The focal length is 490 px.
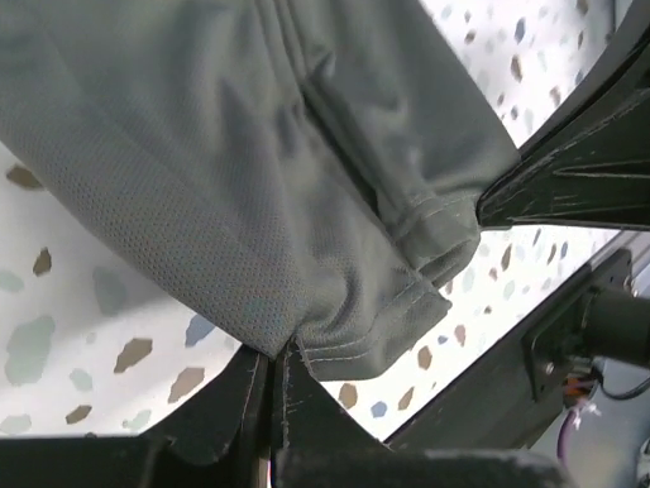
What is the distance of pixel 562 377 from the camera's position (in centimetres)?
45.7

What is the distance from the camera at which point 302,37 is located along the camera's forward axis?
0.760 ft

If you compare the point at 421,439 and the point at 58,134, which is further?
the point at 421,439

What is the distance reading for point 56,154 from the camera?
0.494 feet

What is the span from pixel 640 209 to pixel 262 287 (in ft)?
0.558

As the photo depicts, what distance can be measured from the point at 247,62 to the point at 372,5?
0.238 feet

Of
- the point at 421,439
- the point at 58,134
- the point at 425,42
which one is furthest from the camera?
the point at 421,439

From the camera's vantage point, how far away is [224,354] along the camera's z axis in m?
0.235

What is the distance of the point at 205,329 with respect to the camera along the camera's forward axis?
227mm

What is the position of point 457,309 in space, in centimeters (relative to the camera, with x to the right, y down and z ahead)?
(9.4, 4.7, 35.6)

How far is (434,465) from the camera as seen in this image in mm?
33

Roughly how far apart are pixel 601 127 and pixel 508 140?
0.113 feet

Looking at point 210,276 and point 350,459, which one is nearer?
point 350,459

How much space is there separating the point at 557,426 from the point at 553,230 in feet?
0.648

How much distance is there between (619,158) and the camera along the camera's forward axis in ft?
0.668

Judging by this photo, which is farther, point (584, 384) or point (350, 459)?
point (584, 384)

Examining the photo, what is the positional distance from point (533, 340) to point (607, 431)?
25.5cm

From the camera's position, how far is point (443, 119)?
8.81 inches

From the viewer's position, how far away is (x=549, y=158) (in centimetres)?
20.6

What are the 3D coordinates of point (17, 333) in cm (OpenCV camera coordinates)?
(-11.5, 3.3, 17.6)

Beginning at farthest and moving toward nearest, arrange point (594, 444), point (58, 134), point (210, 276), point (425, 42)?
point (594, 444), point (425, 42), point (58, 134), point (210, 276)

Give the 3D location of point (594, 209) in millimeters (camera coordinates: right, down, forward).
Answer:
(115, -15, 215)

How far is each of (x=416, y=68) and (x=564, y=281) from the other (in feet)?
1.019
